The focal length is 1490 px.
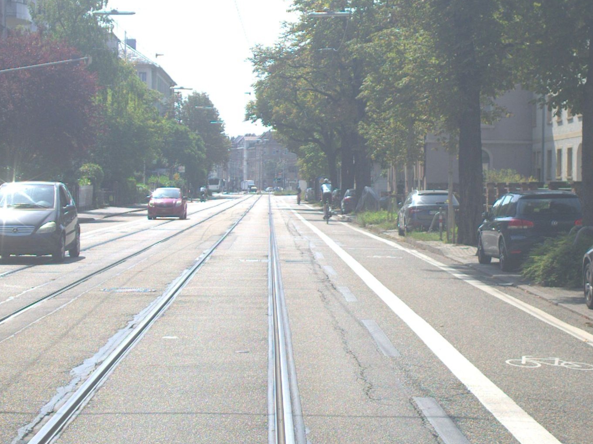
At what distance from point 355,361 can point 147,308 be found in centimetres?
558

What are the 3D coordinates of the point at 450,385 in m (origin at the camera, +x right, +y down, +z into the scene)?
(1.22, 1.29, 11.87)

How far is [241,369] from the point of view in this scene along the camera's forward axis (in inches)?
488

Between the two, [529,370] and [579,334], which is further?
[579,334]

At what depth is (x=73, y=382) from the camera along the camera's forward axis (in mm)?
11560

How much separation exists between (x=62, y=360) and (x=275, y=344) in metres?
2.38

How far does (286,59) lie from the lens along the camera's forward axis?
7756 centimetres

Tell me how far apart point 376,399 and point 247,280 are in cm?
1266

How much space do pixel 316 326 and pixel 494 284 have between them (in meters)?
8.70

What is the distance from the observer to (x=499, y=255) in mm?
29842

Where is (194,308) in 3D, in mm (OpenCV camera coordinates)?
(-1263, 1058, 18419)

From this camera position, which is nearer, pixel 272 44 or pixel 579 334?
pixel 579 334

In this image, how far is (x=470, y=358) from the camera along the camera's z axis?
13648 mm

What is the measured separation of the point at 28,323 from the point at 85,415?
6.16 metres

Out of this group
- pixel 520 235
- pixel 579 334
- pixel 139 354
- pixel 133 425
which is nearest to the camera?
pixel 133 425

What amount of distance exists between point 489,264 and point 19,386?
62.3 ft

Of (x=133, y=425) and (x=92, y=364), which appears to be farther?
(x=92, y=364)

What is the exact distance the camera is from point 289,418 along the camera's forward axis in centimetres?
1004

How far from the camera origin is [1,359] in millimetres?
12788

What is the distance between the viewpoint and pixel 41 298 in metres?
19.4

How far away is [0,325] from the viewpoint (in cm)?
1594

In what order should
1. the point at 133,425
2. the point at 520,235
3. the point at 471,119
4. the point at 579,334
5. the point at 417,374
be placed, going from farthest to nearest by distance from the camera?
the point at 471,119 → the point at 520,235 → the point at 579,334 → the point at 417,374 → the point at 133,425

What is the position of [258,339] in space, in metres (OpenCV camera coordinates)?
(-0.37, 1.15, 14.71)
